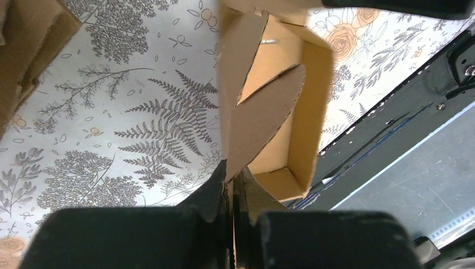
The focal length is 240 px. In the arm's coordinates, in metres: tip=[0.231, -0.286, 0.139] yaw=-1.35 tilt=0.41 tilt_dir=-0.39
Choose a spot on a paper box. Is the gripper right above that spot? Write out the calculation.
Paper box: pixel (280, 112)
Spot straight below the gripper: (207, 93)
Error right in the picture ≈ 0.012 m
Error up in the picture ≈ 0.052 m (as if seen from straight overhead; perspective puts the point's pixel below the landing spot)
Picture right, in the arm's axes = (cos(yaw), sin(yaw)) = (cos(-1.35), sin(-1.35)) = (0.219, -0.976)
Picture up, in the arm's axes = (-sin(yaw), cos(yaw)) = (0.976, 0.219)
Move = error right × picture right + error up × picture up = 0.012 × (0.219, -0.976) + 0.052 × (0.976, 0.219) = (0.053, 0.000) m
New position = tip + move = (0.231, -0.286) + (0.053, 0.000) = (0.284, -0.286) m
Distance to move = √(0.053² + 0.000²) = 0.053 m
Lined up (within 0.02 m)? 0.053 ≥ 0.02, so no
